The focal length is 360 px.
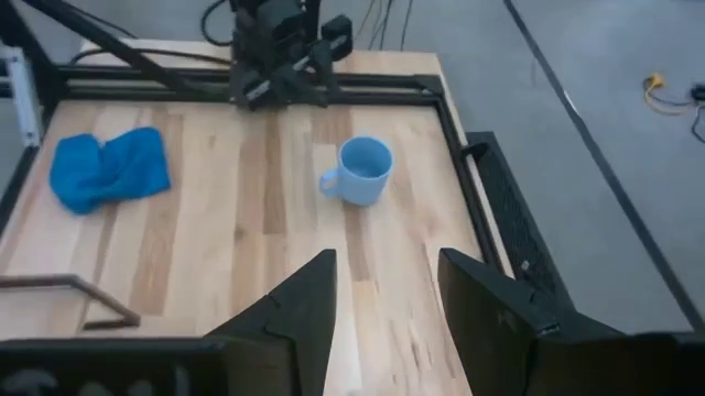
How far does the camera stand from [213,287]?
51.2cm

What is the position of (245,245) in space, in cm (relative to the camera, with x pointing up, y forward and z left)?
(-7.3, 55.4, 17.0)

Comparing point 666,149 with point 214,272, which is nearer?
point 214,272

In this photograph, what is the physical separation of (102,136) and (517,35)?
2.992m

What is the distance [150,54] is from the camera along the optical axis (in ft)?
2.414

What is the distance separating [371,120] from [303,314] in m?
0.698

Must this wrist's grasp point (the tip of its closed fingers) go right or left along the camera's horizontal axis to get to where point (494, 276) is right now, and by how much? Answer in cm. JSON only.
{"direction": "right", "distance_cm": 2.2}

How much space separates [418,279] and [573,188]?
1.855 meters

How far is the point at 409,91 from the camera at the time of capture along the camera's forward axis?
78.9cm

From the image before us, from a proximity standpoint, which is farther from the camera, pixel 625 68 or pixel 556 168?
pixel 625 68

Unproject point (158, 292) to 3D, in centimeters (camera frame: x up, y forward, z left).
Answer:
(-13.1, 49.8, 27.6)

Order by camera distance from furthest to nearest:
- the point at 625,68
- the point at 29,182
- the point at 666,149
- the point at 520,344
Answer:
the point at 625,68 > the point at 666,149 > the point at 29,182 > the point at 520,344

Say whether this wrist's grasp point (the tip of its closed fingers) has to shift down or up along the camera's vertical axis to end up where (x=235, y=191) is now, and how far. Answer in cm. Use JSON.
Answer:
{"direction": "up", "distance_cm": 3.1}

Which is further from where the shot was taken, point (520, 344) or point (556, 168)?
point (556, 168)

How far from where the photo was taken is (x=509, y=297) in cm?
7.1

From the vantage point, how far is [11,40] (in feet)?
1.779

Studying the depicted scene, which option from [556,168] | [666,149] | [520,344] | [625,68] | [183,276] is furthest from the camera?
[625,68]

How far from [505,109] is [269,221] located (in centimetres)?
212.9

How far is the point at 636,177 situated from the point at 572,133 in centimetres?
44.5

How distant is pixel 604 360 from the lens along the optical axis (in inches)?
1.73

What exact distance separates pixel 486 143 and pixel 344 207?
12.27 inches

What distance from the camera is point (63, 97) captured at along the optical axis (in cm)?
64.4

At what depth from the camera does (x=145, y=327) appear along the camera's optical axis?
1.548 ft

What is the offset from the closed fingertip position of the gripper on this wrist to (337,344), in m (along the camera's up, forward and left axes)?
(-0.185, 0.388, 0.034)

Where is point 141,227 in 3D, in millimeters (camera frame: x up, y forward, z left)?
(-43, 543, 327)

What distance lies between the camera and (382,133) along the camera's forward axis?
0.722 meters

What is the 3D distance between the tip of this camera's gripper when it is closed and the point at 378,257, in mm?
474
